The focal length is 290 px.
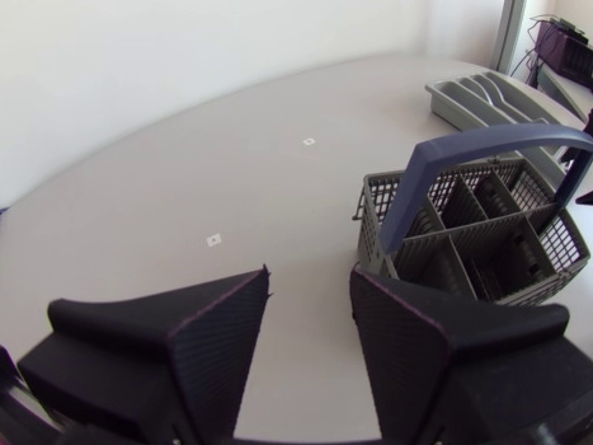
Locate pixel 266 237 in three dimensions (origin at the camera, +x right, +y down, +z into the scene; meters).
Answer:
(-0.039, 0.019, 0.370)

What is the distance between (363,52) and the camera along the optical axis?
70.6 centimetres

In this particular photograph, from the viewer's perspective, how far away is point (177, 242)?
1.224 ft

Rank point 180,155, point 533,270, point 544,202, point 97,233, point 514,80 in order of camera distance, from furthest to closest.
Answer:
point 514,80 → point 180,155 → point 97,233 → point 544,202 → point 533,270

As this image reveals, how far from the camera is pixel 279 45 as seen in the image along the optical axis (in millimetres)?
592

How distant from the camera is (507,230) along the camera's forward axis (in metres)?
0.236

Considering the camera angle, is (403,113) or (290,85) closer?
(403,113)

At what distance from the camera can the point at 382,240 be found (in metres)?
0.210

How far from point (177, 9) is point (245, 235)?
0.474 meters

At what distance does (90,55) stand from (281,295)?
57.4 cm

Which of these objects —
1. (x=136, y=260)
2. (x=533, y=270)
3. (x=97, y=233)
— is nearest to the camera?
(x=533, y=270)

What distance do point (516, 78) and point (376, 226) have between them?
1.423 metres

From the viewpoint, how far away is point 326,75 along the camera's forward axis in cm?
64.0

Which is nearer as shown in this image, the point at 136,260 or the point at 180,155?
the point at 136,260

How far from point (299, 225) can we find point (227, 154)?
197 mm

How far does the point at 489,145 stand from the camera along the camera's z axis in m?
0.134

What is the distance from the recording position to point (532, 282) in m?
0.210

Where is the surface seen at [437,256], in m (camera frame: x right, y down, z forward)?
(0.129, 0.033, 0.241)

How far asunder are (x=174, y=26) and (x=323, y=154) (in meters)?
0.410

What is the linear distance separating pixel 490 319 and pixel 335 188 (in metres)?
0.375

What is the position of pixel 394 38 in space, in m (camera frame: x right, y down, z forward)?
(0.296, -0.556, 0.711)

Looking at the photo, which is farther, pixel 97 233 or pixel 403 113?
pixel 403 113

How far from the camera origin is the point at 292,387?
25.7cm
